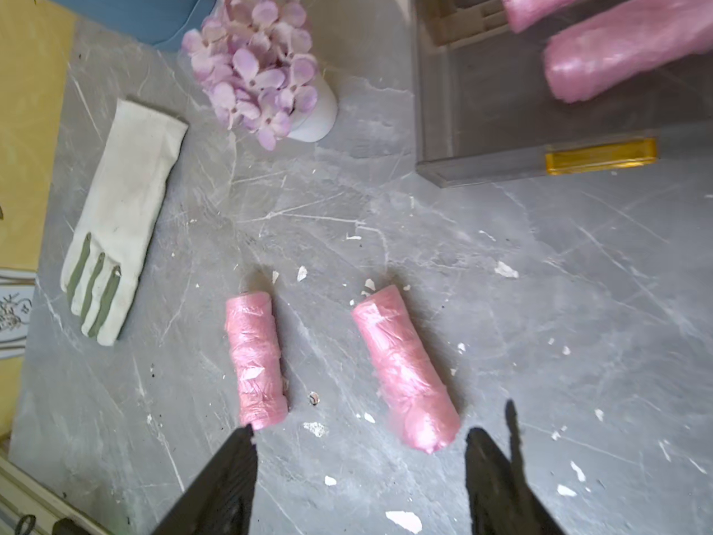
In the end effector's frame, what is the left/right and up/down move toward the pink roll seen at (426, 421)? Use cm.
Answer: right: 4.7cm, down: 12.0cm
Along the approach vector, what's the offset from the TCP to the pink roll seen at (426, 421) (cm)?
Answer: 10.4cm
